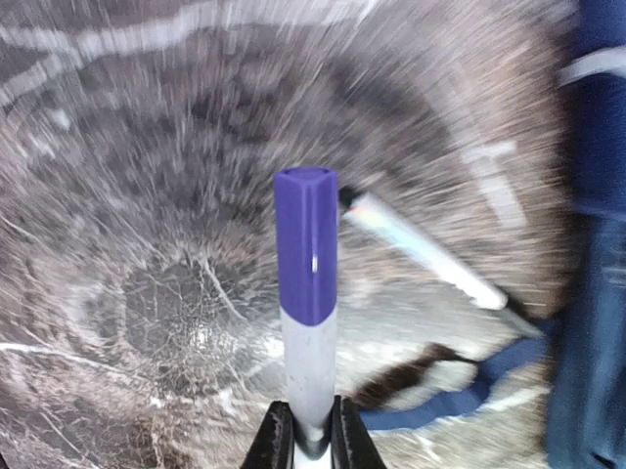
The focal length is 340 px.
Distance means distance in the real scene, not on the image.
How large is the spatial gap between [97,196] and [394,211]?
0.143 meters

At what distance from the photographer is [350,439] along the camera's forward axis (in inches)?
2.74

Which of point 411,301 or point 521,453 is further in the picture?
point 521,453

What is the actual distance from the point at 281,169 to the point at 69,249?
11.9 cm

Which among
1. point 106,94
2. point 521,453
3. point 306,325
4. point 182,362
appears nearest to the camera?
point 306,325

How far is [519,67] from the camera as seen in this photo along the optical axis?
0.449 feet

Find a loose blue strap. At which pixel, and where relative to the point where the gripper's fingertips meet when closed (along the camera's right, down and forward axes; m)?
(459, 397), offset (0.086, 0.038, 0.071)

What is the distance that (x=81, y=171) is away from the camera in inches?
5.49

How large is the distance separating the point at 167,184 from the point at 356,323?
4.38 inches

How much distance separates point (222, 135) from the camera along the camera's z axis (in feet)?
0.459

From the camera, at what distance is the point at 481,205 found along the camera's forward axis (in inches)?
5.93

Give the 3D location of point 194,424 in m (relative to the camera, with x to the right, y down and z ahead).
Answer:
(-0.065, 0.111, 0.169)

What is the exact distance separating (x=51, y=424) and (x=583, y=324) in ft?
1.167

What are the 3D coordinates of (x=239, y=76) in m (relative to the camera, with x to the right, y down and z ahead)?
(-0.029, -0.070, 0.135)

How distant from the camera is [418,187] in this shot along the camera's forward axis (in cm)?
14.8

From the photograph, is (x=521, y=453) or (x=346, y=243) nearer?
(x=346, y=243)

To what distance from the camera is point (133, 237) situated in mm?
147

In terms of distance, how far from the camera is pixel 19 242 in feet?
0.474

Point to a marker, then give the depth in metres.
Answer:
(306, 293), 0.064 metres
